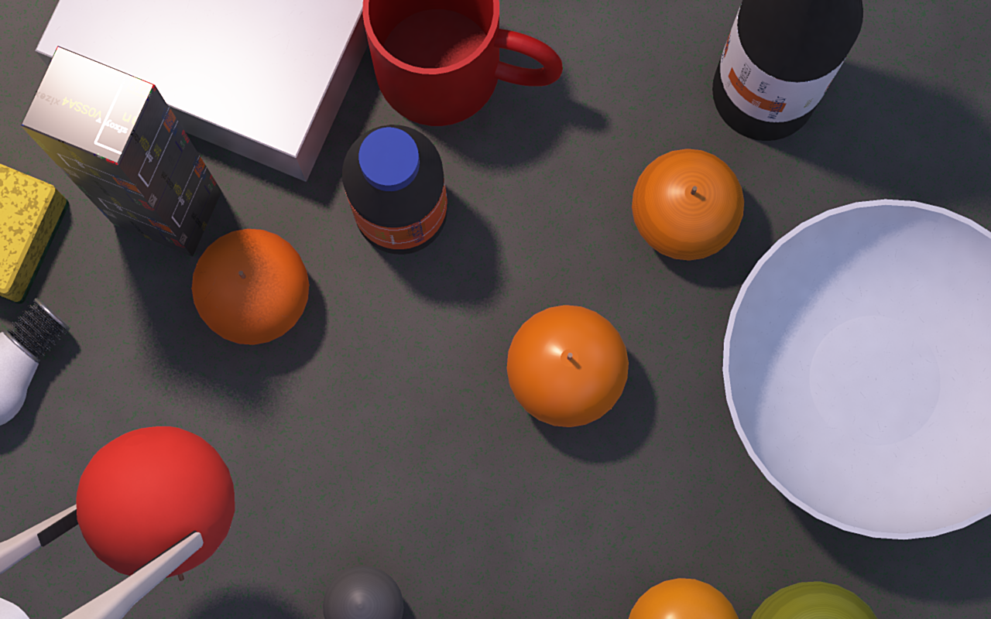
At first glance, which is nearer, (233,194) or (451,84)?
(451,84)

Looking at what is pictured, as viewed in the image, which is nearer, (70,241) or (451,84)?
(451,84)

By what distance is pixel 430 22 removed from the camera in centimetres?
108.1

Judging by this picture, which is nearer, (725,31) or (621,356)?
(621,356)

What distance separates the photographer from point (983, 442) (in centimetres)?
102.6

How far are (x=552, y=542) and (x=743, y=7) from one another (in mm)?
307

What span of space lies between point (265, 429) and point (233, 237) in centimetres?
11.1

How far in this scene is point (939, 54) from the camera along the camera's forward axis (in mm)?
1081

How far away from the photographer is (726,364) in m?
0.993

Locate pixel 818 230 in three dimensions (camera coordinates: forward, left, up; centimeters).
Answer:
(102.1, -17.4, 4.2)

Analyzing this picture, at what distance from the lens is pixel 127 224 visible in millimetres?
1041

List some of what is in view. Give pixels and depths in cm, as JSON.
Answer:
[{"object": "box", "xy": [123, 149], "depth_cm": 85.6}, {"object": "bowl", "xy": [869, 368], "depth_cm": 104.6}]

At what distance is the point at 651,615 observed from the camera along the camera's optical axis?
0.979 metres

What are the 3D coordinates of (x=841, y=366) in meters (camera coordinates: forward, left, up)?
(1.046, -0.191, -0.031)

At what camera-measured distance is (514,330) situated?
1055 mm

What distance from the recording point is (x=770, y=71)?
3.129 ft

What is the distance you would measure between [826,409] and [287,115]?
33.5 cm

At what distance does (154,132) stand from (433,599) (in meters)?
0.305
